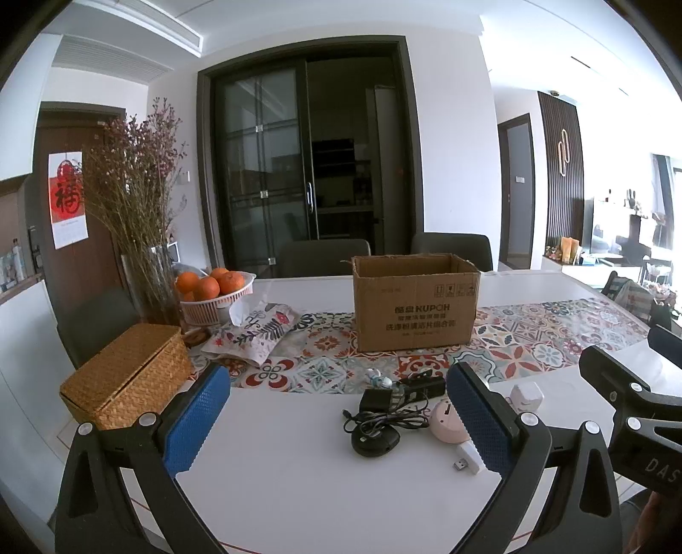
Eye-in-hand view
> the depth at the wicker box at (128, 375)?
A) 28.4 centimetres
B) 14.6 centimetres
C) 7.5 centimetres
A
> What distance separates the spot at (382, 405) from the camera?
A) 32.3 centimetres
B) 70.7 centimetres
A
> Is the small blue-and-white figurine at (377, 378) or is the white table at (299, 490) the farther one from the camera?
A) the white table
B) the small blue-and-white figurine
B
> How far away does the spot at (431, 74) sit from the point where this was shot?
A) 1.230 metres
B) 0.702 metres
A
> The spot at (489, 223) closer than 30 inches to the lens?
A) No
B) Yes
A
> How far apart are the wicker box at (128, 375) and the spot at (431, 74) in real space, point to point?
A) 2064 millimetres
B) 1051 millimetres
A
